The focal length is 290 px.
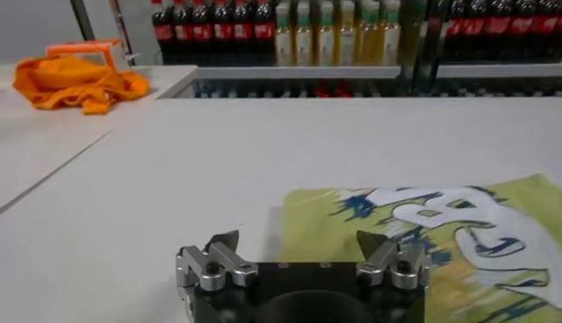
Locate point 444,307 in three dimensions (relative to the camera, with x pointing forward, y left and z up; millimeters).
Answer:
(195, -112, -96)

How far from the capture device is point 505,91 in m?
1.157

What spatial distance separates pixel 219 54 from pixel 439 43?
71.2 cm

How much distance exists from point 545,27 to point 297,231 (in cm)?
115.0

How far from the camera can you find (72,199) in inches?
12.61

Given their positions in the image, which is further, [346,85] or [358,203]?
[346,85]

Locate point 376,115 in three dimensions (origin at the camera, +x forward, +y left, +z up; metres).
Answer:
(0.483, -0.159, 0.085)

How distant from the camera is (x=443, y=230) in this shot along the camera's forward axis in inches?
10.09

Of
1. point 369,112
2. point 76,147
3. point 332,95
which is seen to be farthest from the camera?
point 332,95

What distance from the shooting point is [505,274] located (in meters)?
0.216

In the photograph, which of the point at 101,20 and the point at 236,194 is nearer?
the point at 236,194

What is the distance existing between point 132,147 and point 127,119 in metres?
0.111

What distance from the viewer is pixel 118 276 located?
23.4 centimetres

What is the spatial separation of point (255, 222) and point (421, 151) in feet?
0.817

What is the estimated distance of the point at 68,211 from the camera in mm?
305

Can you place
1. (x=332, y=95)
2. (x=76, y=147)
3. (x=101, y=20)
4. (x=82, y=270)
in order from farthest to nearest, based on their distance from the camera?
(x=101, y=20)
(x=332, y=95)
(x=76, y=147)
(x=82, y=270)

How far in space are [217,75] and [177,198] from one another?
81.8 cm

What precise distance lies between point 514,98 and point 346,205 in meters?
0.461

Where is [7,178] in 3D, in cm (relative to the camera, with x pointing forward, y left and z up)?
(36.0, 34.3, -1.6)

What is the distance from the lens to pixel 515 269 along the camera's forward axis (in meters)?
0.220

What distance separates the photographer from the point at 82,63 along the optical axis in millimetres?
604

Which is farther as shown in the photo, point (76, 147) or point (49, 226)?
point (76, 147)

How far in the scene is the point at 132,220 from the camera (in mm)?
289
